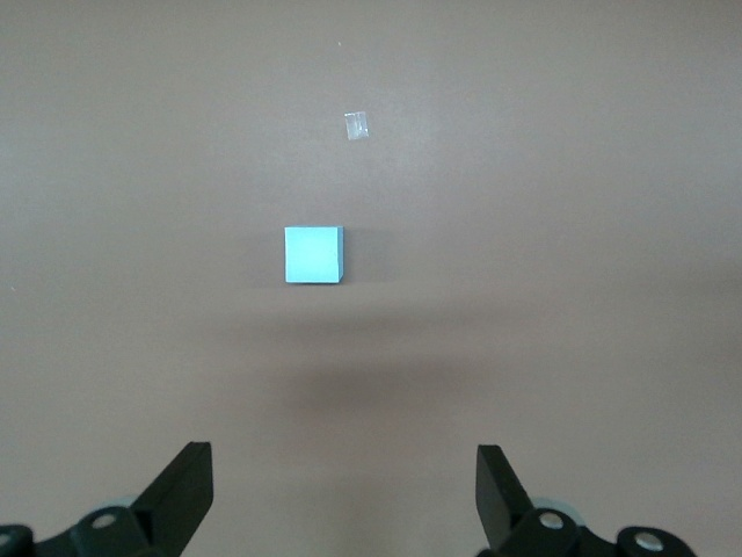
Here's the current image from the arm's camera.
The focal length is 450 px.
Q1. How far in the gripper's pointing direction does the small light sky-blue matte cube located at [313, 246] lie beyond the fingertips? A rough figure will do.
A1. That'd be 13 in.

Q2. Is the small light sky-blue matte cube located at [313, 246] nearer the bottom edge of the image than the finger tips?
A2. No.

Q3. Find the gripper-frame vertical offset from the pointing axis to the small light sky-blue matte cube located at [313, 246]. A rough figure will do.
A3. It's 3 in up in the gripper's frame.

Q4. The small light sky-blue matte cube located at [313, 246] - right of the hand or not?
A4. no

